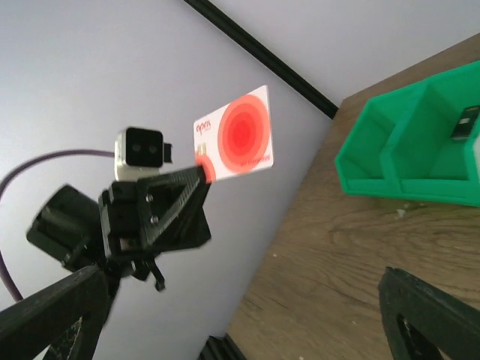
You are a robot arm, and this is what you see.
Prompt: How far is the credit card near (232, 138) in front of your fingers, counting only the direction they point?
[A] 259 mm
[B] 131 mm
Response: B

